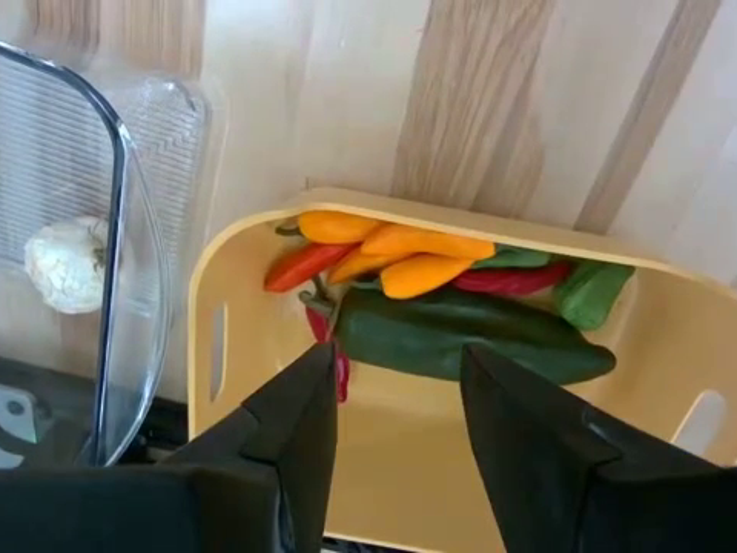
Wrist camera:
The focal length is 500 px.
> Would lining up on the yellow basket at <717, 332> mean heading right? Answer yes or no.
Yes.
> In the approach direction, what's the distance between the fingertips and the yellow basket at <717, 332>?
About 70 millimeters.
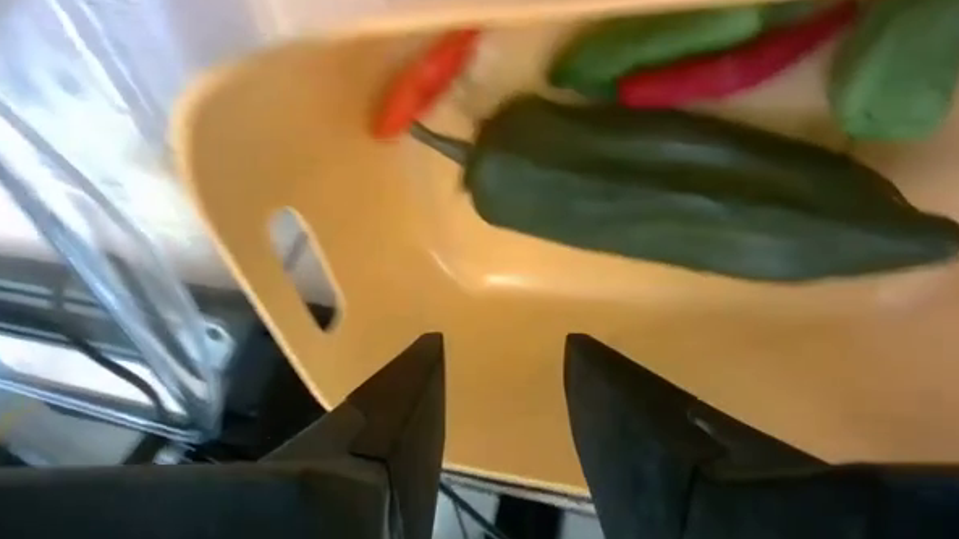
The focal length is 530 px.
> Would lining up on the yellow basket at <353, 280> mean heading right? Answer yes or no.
No.
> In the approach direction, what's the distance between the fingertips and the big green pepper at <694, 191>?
About 40 millimeters.
